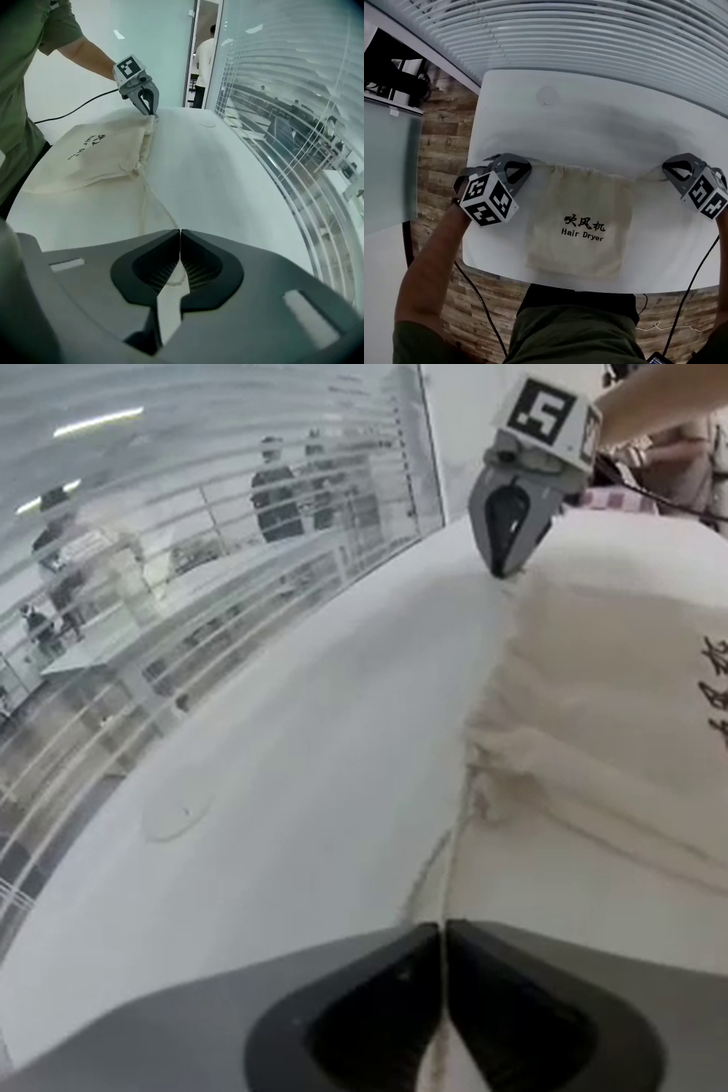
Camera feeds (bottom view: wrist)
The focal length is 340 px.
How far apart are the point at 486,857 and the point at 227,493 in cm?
41.5

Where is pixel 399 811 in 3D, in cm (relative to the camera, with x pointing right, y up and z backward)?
(1.7, -4.2, -16.6)

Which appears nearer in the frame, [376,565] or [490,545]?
[490,545]

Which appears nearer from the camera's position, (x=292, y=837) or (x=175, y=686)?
(x=292, y=837)

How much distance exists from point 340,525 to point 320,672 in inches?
11.82

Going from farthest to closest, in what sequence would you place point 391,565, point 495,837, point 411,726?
point 391,565
point 411,726
point 495,837

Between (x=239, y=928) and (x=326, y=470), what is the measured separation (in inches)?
21.26

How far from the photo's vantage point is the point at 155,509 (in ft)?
0.890

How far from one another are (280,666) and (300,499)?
0.790ft

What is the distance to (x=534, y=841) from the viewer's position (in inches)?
5.20

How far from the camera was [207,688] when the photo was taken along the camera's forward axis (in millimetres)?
337

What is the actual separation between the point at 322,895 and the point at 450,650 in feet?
0.699

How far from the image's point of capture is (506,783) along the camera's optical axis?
5.80 inches

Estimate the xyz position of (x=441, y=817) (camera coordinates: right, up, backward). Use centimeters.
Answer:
(3.7, -4.3, -15.6)

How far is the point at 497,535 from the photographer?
1.036ft

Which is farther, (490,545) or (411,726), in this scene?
(490,545)

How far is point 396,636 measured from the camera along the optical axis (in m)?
0.318

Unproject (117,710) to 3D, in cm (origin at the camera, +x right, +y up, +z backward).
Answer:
(-21.1, 1.8, -27.0)

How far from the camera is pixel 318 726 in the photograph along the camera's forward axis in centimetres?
24.1

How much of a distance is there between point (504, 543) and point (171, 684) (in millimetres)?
354

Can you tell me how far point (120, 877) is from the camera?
0.619 feet

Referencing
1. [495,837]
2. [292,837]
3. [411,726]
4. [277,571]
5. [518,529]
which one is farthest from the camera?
[277,571]

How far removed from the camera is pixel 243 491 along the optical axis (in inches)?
13.43
